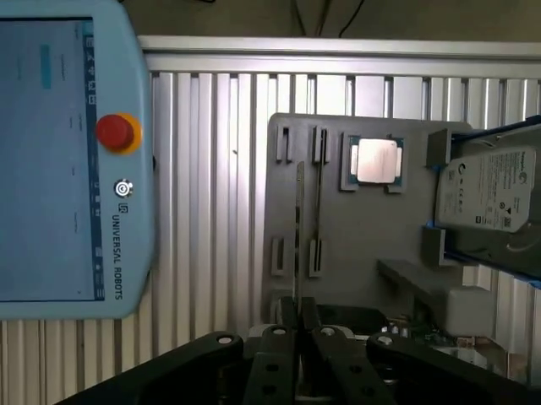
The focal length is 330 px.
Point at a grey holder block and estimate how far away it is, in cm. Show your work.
Pixel: (438, 147)
Edges: (437, 165), (440, 130)
Apparent span = sqrt((440 - 437)**2 + (165 - 130)**2) = 35 px
Real span ~ 3.3 cm
Depth = focal length * real span / apparent span = 330 * 3.3 / 35 = 31.1 cm
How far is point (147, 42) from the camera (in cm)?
33.5
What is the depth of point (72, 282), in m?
0.31
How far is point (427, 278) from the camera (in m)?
0.26
